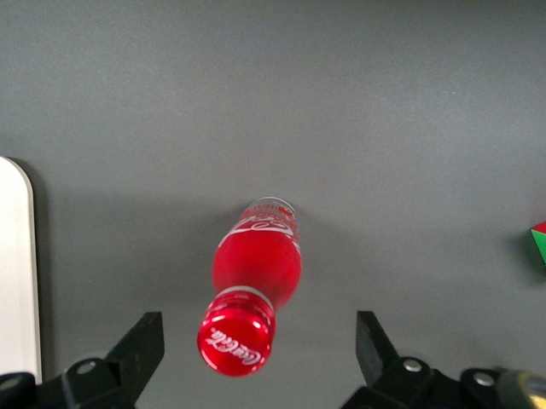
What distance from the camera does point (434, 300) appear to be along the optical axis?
30.4 cm

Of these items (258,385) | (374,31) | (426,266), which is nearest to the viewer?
(374,31)

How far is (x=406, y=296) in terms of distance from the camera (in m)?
0.304

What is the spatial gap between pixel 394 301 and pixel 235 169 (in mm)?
189

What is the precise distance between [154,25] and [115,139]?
0.101m

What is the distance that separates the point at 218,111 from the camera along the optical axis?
0.280 metres

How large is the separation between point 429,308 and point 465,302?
3.4 cm

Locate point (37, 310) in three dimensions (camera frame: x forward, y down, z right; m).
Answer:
(0.312, 0.101, -0.229)

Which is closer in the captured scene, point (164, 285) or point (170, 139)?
point (170, 139)

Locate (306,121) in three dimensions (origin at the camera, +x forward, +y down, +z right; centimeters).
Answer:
(28.0, -7.1, 2.5)

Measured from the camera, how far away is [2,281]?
0.306 m

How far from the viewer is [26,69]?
10.89 inches

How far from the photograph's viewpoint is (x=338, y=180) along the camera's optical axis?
288 mm

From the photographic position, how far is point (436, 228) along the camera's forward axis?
293mm

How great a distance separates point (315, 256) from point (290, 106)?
133 millimetres

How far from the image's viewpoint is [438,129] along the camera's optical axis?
0.279 meters

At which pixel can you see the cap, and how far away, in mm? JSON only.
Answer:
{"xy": [236, 336], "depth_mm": 123}
